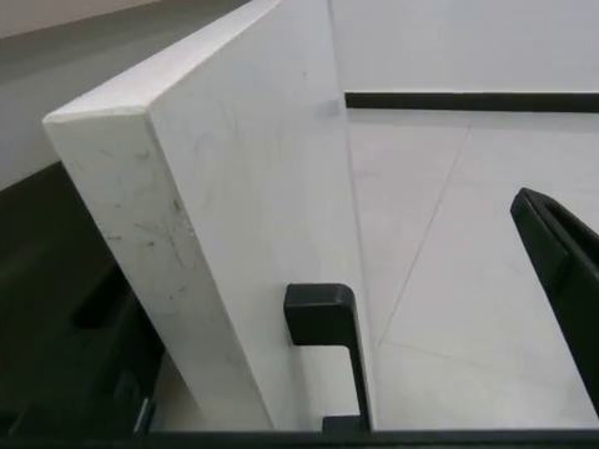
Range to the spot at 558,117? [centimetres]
142.3 cm

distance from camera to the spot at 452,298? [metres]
0.946 m

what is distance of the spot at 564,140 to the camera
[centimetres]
131.5 cm

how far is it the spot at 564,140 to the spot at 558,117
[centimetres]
15.9 cm

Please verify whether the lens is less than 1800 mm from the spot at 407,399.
yes

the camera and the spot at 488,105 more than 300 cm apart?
no

